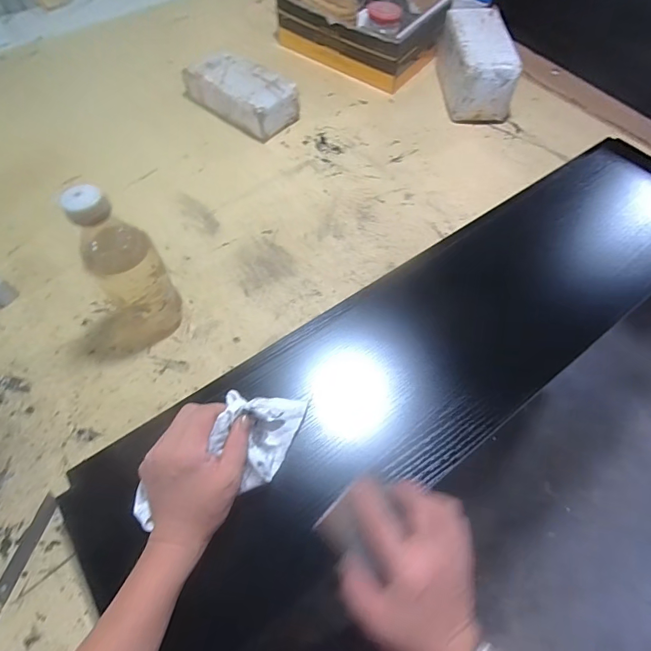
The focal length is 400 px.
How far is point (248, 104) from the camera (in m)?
0.72
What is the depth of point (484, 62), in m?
0.72
